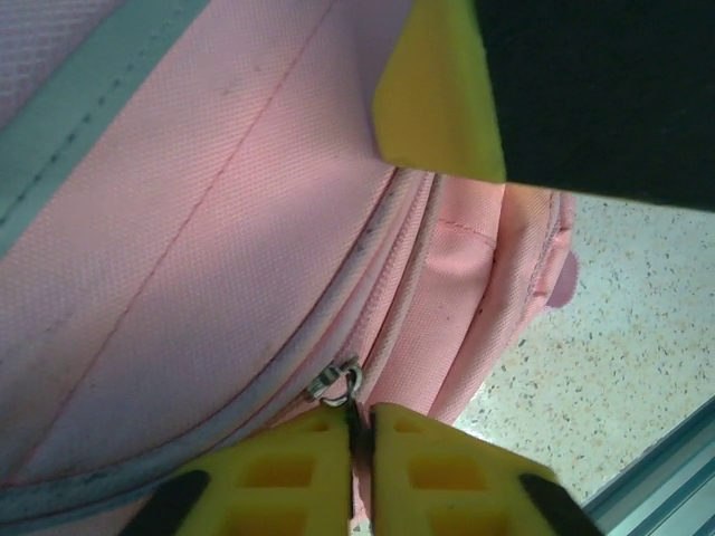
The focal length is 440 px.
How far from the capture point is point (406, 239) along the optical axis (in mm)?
107

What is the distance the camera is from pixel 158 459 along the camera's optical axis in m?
0.074

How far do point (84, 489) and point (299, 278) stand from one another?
0.050 m

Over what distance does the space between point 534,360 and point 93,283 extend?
221 mm

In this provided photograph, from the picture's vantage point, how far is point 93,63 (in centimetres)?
6.8

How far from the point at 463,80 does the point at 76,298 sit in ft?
0.220

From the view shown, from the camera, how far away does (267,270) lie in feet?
0.263

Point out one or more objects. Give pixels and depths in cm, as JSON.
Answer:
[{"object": "pink fabric", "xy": [223, 223], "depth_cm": 7.7}]

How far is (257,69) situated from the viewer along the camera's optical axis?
80 millimetres

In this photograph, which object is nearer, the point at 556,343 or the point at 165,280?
the point at 165,280

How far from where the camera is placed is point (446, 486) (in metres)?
0.070

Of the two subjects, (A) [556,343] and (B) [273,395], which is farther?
(A) [556,343]

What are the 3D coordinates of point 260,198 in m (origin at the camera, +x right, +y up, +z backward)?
(-0.018, 0.013, -0.080)

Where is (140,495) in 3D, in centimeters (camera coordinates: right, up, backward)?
(-3.7, -3.9, -7.3)

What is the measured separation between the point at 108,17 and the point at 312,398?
0.076m

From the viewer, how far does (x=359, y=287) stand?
9.6 cm

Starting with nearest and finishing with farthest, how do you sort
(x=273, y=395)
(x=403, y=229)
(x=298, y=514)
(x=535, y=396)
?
(x=298, y=514) → (x=273, y=395) → (x=403, y=229) → (x=535, y=396)

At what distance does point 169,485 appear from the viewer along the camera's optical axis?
0.060 metres
